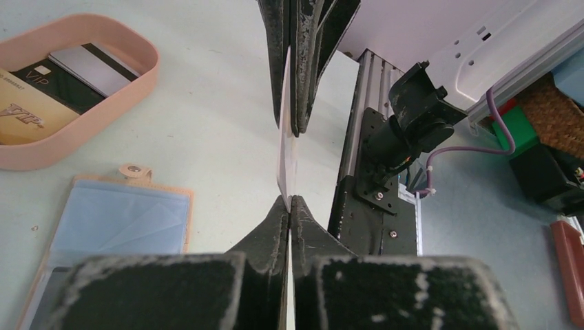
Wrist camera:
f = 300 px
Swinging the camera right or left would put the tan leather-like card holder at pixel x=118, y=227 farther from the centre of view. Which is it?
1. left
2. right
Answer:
2.
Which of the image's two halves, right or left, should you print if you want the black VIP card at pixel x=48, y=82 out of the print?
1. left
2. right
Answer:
2.
